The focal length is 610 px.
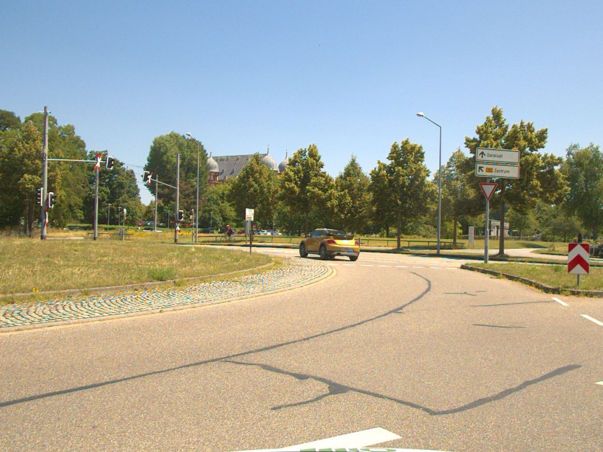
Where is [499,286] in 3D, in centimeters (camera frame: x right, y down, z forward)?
(548, 159, 1673)

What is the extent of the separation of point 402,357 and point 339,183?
188ft

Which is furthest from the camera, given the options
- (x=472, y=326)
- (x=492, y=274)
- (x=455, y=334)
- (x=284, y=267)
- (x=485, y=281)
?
(x=492, y=274)

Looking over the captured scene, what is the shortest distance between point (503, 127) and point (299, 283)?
33.5m

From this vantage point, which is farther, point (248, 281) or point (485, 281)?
point (485, 281)

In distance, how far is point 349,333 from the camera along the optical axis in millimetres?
8617

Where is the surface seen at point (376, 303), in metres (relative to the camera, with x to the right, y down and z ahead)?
(1.48, 1.46, 12.05)

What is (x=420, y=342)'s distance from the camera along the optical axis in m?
8.11

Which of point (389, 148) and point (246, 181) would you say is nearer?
point (389, 148)

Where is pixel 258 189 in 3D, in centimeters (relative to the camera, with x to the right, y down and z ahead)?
(-493, -398, 6956)

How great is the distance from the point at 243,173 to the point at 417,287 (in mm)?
56915

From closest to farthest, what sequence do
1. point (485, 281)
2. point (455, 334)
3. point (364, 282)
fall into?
point (455, 334), point (364, 282), point (485, 281)

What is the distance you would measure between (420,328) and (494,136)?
1489 inches

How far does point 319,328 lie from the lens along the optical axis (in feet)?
29.4

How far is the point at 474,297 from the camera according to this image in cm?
1359

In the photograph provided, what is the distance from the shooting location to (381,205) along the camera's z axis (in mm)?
51243

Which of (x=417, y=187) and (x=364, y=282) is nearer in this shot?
(x=364, y=282)

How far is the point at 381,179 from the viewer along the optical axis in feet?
163

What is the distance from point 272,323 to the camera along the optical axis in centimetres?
930

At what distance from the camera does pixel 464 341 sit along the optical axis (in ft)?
27.1

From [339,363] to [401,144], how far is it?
153ft

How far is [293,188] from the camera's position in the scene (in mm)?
55493

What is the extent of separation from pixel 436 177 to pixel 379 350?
51586 millimetres
